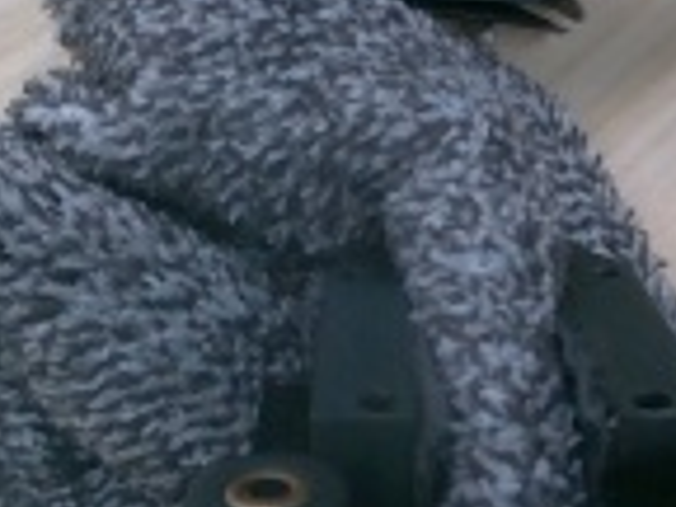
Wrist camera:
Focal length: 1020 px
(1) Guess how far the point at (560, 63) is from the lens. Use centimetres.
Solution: 13.7 cm from the camera.
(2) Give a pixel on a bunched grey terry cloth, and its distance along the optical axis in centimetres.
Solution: (321, 147), 8.5 cm
